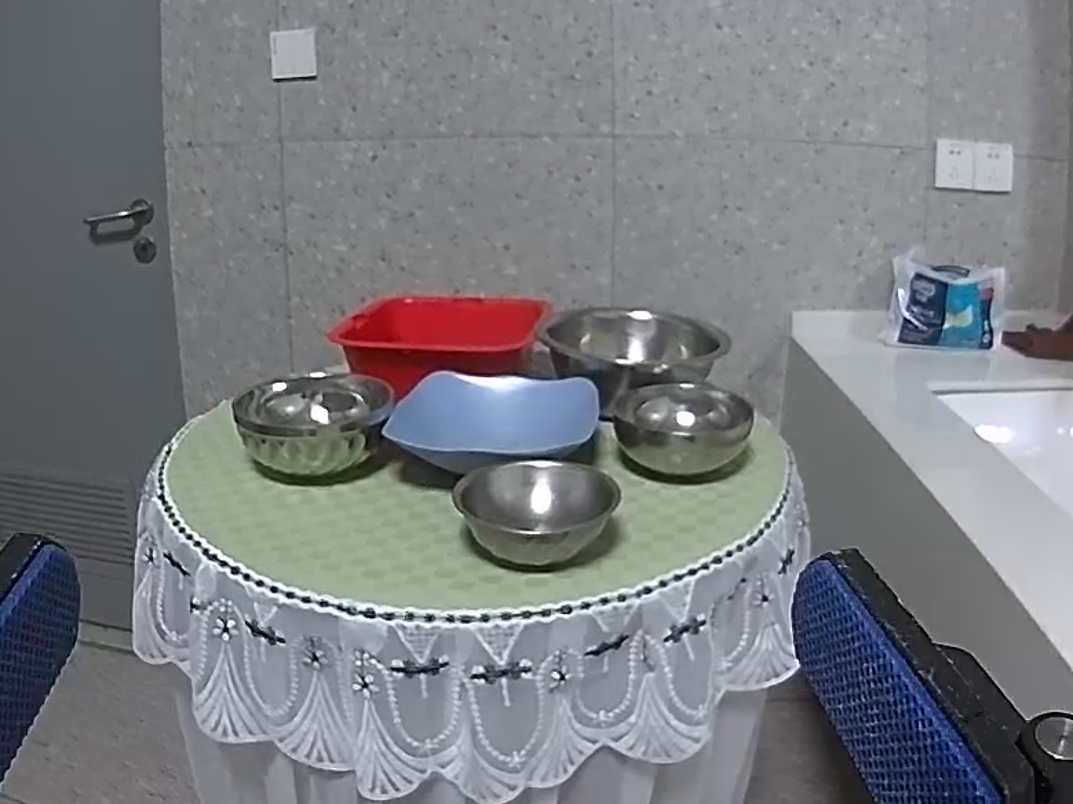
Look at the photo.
To centre the small steel bowl at x=303, y=426 in the photo, should the camera be panned right or left? -> left
If you stood in front of the camera looking at it, would the small steel bowl at x=303, y=426 be on your right? -> yes
